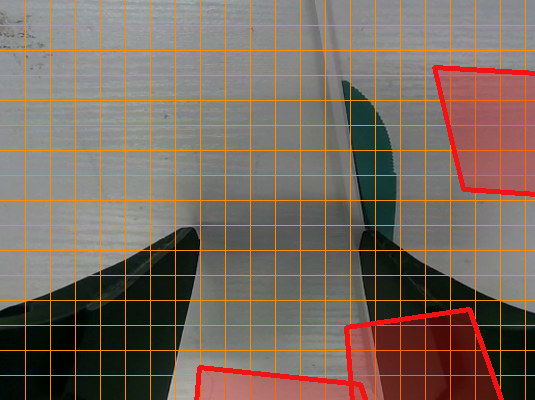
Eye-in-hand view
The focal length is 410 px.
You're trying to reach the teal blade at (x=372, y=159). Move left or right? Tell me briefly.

Going by the photo, right.

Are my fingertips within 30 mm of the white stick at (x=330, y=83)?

no

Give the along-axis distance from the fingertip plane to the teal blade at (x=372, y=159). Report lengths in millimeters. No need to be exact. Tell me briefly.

19 mm.

